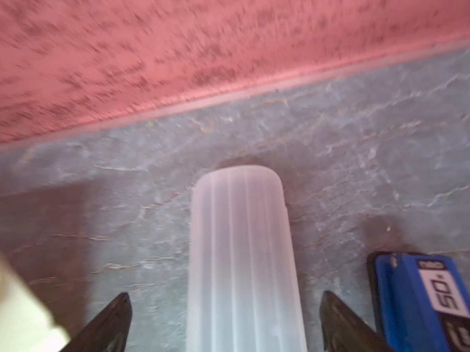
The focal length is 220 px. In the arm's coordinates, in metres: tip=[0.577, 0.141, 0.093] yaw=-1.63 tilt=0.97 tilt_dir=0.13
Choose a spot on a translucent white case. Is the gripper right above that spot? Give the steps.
Translucent white case: at (238, 262)
Spot straight below the gripper: (246, 306)
Error right in the image ≈ -0.005 m
Error up in the image ≈ 0.026 m
Image right, in the arm's axes = (cos(yaw), sin(yaw)) = (cos(-1.63), sin(-1.63)) = (-0.059, -0.998)
Image up, in the arm's axes = (-sin(yaw), cos(yaw)) = (0.998, -0.059)
Move = error right × image right + error up × image up = -0.005 × (-0.059, -0.998) + 0.026 × (0.998, -0.059) = (0.026, 0.003) m
Goal = tip + move = (0.577, 0.141) + (0.026, 0.003) = (0.603, 0.144) m
Distance to move = √(0.026² + 0.003²) = 0.026 m
Lined up (within 0.02 m)? 0.026 ≥ 0.02, so no
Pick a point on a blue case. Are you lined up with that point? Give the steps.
Blue case: at (433, 313)
Spot straight below the gripper: (246, 306)
Error right in the image ≈ 0.093 m
Error up in the image ≈ -0.001 m
Image right, in the arm's axes = (cos(yaw), sin(yaw)) = (cos(-1.63), sin(-1.63)) = (-0.059, -0.998)
Image up, in the arm's axes = (-sin(yaw), cos(yaw)) = (0.998, -0.059)
Move = error right × image right + error up × image up = 0.093 × (-0.059, -0.998) + (-0.001) × (0.998, -0.059) = (-0.006, -0.093) m
Goal = tip + move = (0.577, 0.141) + (-0.006, -0.093) = (0.571, 0.048) m
Distance to move = √((-0.006)² + (-0.093)²) = 0.093 m
Lined up (within 0.02 m)? 0.093 ≥ 0.02, so no
